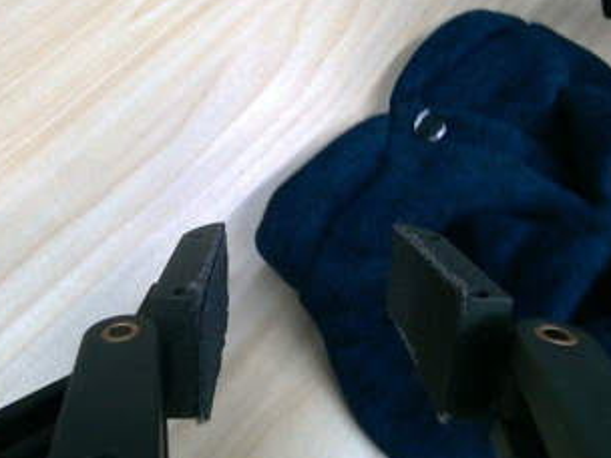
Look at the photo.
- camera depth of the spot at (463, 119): 18.7 cm
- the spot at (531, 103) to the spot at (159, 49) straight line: 16.4 cm
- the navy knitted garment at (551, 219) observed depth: 16.7 cm
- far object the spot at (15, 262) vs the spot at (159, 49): the spot at (159, 49)
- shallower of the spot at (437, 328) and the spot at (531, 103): the spot at (437, 328)
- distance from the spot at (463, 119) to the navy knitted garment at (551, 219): 5.3 cm
